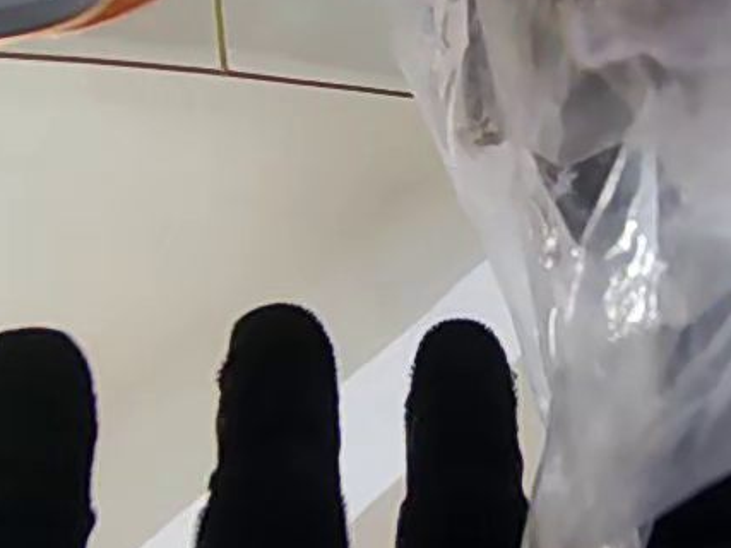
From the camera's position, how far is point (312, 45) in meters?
0.44

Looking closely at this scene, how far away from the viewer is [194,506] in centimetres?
39.9

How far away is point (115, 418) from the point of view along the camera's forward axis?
396 mm

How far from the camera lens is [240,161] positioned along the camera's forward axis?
0.43 m

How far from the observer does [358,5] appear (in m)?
0.45

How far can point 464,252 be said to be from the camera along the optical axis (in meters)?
0.47

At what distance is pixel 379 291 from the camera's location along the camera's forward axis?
446 millimetres

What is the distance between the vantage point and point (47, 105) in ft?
1.30

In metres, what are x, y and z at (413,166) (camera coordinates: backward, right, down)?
(-0.462, 0.025, -0.053)

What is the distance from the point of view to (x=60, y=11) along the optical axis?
0.15m

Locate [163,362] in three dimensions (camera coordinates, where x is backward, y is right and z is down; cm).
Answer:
(-40.5, -8.0, 3.5)
